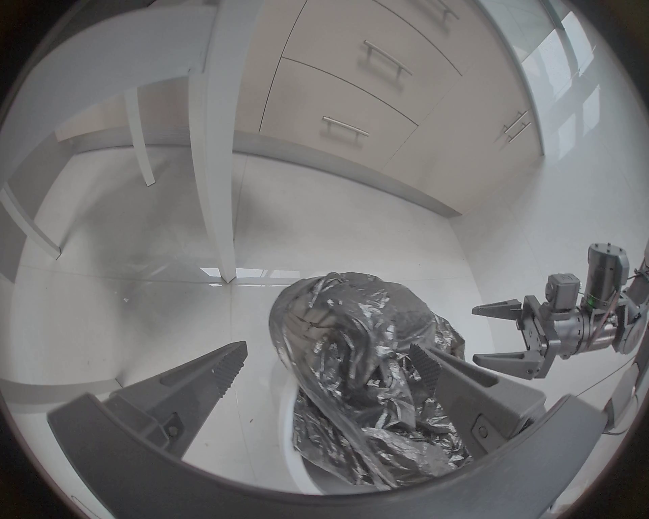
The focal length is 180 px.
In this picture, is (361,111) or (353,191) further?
(353,191)

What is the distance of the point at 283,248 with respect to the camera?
43.5 cm

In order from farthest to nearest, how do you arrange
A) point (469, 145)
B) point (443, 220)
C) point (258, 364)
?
point (443, 220) → point (469, 145) → point (258, 364)

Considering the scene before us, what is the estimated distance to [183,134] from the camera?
0.40 m

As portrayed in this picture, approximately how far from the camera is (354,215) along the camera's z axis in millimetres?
613

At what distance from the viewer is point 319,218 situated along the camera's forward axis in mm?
532

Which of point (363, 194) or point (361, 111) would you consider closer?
point (361, 111)

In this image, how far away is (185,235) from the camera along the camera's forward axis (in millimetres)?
337

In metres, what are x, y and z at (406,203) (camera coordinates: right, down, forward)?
(0.440, -0.303, 0.861)

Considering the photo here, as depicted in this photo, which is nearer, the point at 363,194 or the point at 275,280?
the point at 275,280

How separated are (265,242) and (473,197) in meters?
1.13

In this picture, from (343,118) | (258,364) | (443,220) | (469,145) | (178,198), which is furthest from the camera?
(443,220)

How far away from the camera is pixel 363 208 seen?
2.154 feet

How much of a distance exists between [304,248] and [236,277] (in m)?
0.19

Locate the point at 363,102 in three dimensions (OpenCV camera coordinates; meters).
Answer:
(0.109, -0.436, 0.378)

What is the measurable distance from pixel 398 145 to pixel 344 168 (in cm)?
23.0

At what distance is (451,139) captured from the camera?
0.48 m

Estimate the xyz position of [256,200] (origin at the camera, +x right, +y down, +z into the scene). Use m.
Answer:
(-0.192, -0.168, 0.463)

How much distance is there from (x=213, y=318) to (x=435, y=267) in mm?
841

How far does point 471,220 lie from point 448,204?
255 mm

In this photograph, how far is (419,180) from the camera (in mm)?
675

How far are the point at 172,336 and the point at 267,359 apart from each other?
0.19m

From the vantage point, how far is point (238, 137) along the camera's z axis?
1.528ft
